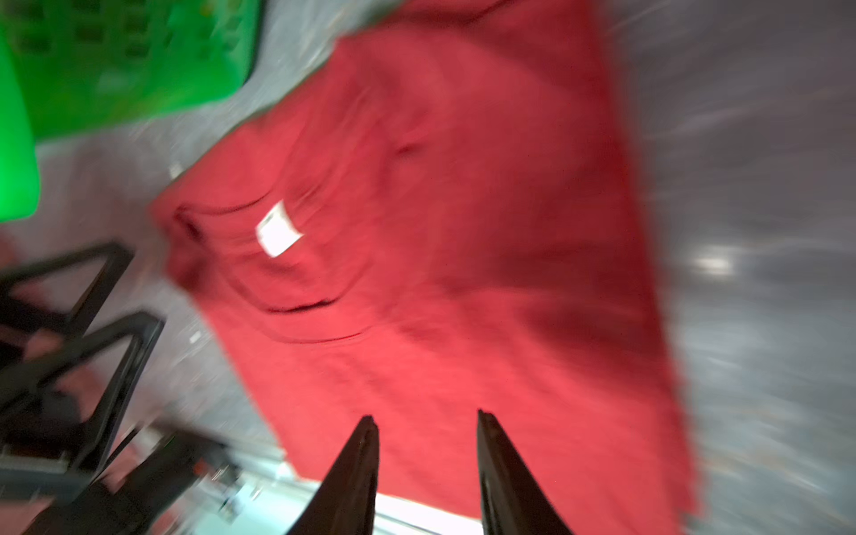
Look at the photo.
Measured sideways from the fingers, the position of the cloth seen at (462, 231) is 1.5 centimeters to the right.
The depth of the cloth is 12.3 centimeters.
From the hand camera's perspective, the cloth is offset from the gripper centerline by 4.4 centimeters up.
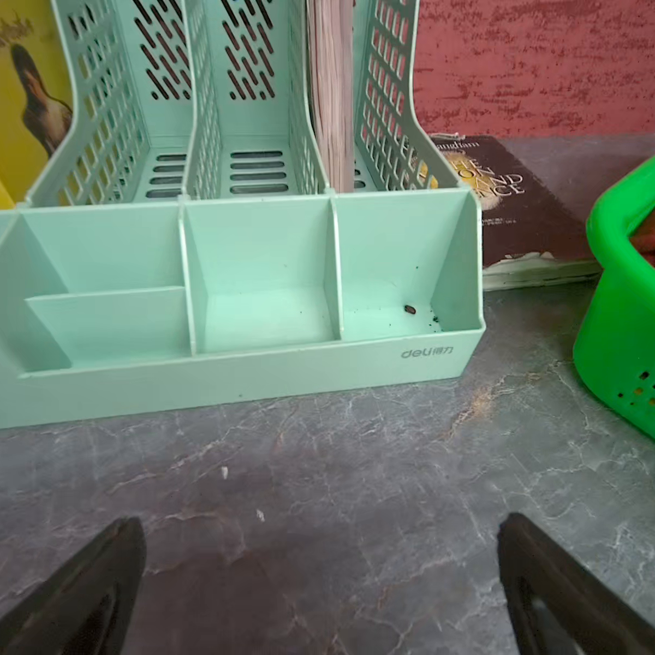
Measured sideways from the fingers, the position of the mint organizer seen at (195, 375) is 6.7 centimeters to the left.
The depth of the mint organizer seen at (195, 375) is 19.8 centimeters.
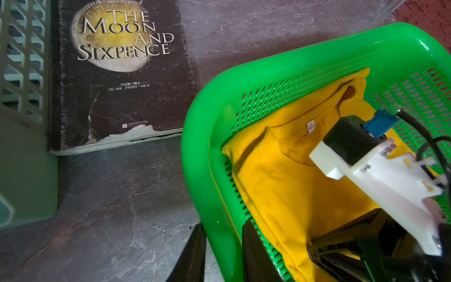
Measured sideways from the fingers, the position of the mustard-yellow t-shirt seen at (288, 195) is 7.5 centimeters to the right.
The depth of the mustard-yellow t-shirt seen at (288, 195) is 18.6 centimeters.
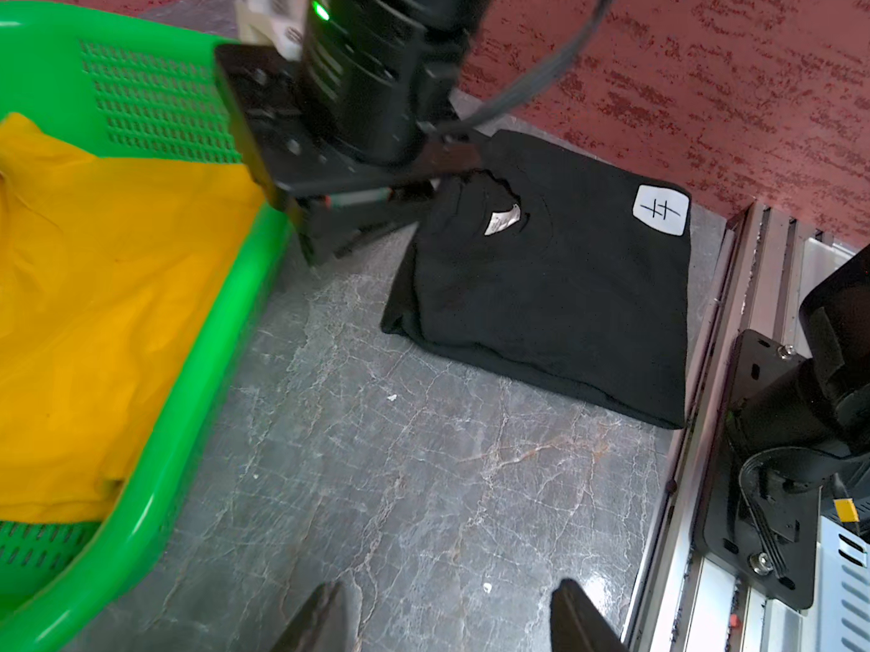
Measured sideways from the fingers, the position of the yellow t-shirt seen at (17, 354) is 25.6 centimeters to the left.
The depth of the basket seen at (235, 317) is 19.6 centimeters.
